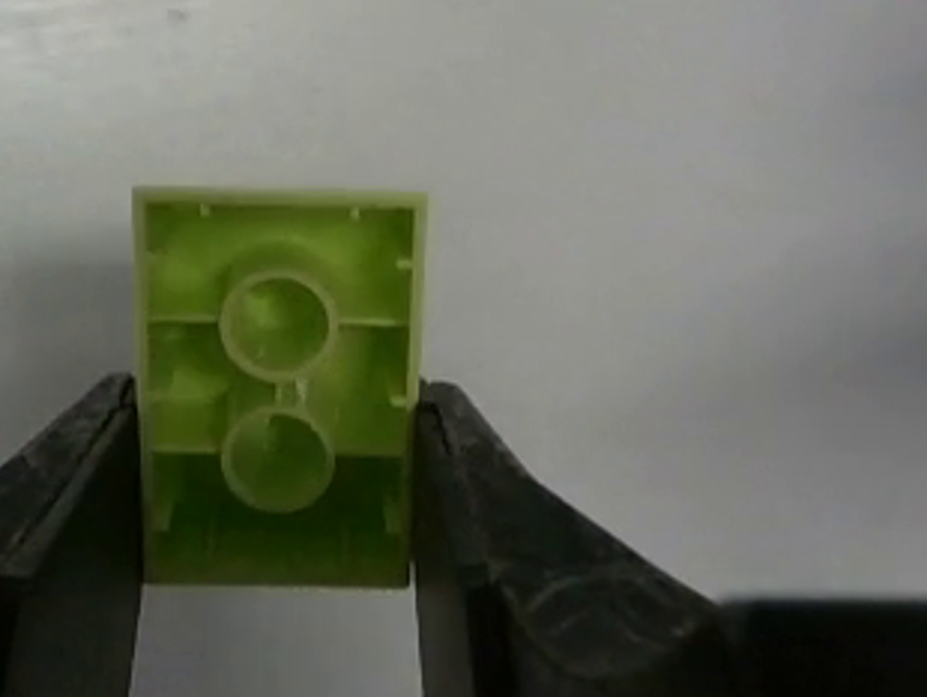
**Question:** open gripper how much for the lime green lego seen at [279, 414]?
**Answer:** 1.2 inches

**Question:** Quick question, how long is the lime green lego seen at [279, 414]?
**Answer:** 1.8 inches

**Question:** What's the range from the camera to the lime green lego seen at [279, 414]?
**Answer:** 5.2 inches

